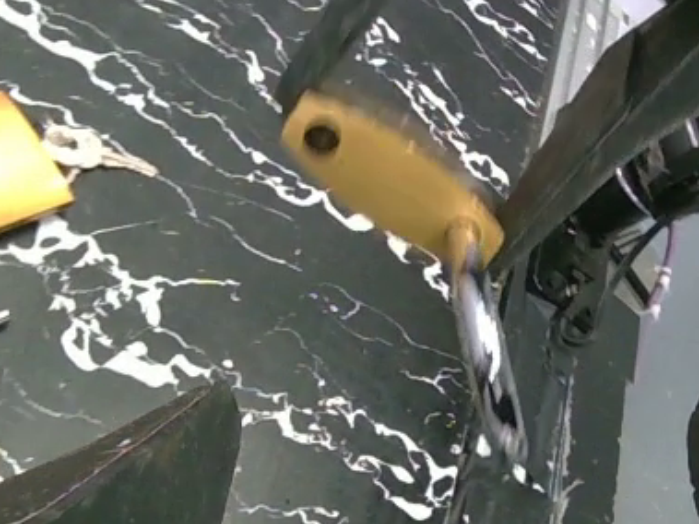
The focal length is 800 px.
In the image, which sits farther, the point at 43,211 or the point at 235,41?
the point at 235,41

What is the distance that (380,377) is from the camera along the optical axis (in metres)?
0.441

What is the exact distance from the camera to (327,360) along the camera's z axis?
0.426 metres

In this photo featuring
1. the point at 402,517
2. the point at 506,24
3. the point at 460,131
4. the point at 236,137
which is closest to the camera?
the point at 402,517

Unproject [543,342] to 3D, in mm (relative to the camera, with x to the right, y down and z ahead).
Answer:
(132, 54, 527)

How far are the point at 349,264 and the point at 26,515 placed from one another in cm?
37.6

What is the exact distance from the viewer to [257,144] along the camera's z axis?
45.9 centimetres

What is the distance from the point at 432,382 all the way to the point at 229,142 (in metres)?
0.175

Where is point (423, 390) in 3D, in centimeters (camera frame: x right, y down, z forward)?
(4.3, 7.3, 45.3)

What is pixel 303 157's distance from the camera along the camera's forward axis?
0.158m

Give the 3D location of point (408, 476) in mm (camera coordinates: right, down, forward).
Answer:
(32, 115, 423)

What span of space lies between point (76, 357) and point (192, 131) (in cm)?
14.0

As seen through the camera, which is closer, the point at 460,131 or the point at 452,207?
the point at 452,207

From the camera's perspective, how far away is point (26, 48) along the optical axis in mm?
405

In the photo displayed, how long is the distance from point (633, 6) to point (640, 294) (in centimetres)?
32.5

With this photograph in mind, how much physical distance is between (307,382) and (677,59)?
11.93 inches

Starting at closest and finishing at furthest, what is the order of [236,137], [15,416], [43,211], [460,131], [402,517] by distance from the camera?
[15,416] → [43,211] → [402,517] → [236,137] → [460,131]

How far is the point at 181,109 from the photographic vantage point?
1.444 ft

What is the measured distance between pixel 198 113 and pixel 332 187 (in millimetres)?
302

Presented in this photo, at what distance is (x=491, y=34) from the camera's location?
640mm

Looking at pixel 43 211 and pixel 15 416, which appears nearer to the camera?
pixel 15 416

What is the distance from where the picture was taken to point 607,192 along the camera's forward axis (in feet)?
1.803

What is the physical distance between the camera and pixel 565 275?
55.8 centimetres
